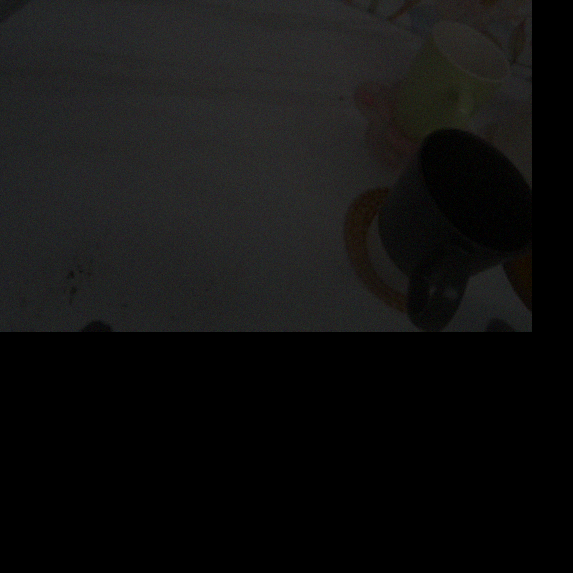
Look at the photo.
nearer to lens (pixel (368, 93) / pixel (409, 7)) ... pixel (368, 93)
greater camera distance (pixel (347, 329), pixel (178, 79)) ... pixel (178, 79)
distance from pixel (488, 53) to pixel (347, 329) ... 281 mm
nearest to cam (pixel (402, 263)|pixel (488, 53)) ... pixel (402, 263)
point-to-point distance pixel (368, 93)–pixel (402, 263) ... 222 mm
